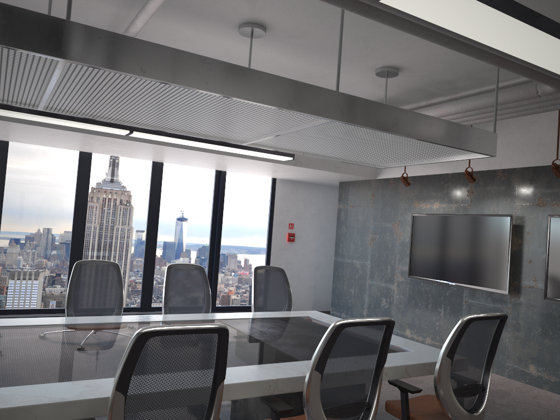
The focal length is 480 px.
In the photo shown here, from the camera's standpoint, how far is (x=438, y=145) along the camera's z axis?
3809 mm

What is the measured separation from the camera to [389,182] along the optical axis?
7.83 meters

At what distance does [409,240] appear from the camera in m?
7.35

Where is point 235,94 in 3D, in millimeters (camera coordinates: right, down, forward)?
(-255, -661, 2772)

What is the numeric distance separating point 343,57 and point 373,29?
2.38 feet

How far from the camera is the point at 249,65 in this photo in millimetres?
4330

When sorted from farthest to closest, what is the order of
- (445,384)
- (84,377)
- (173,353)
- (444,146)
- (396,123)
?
(444,146) > (396,123) > (445,384) > (84,377) > (173,353)

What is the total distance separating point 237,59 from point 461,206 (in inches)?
141

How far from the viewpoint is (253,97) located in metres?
2.83

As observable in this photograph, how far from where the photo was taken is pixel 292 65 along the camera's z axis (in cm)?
526

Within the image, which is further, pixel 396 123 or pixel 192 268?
pixel 192 268

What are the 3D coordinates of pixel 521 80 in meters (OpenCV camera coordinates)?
(2.27, -1.22, 4.55)

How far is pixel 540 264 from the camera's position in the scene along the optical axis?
5.59 metres

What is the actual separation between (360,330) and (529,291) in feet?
13.3

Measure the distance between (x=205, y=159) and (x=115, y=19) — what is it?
3034mm

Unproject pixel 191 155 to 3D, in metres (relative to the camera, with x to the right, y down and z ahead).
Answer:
(-1.27, -0.78, 6.95)

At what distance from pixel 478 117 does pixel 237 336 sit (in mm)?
3129

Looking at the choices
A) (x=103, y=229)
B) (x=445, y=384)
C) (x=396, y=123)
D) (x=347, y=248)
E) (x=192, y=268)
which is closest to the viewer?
(x=445, y=384)

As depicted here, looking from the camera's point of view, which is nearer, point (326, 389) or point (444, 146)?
point (326, 389)

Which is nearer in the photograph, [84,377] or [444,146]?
[84,377]

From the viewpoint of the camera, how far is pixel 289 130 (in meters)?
3.60

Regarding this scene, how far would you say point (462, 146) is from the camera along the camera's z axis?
12.4 feet

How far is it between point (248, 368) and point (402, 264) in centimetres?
507
